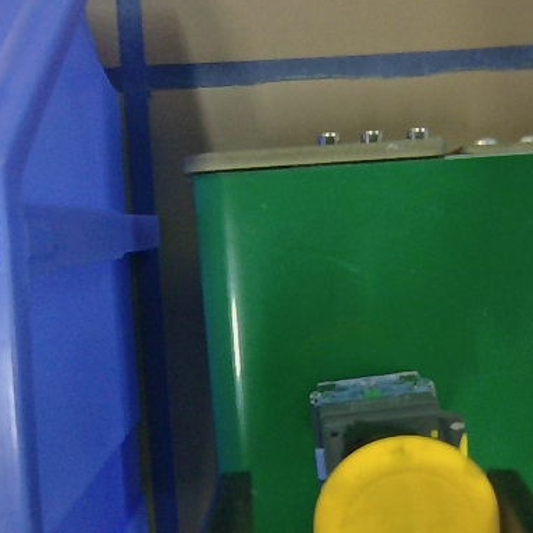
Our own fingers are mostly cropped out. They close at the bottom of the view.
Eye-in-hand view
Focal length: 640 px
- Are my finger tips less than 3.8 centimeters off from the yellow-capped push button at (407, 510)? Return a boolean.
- True
